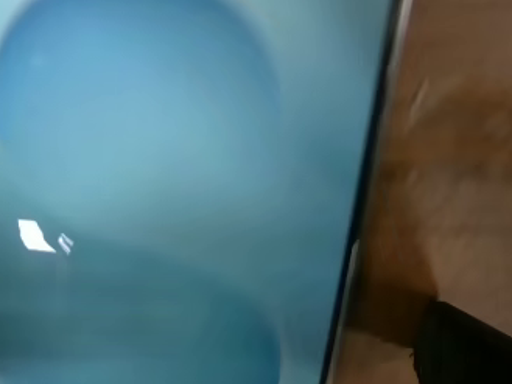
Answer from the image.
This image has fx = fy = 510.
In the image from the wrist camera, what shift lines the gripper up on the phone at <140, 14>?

Left 0.5 centimeters and up 5.8 centimeters

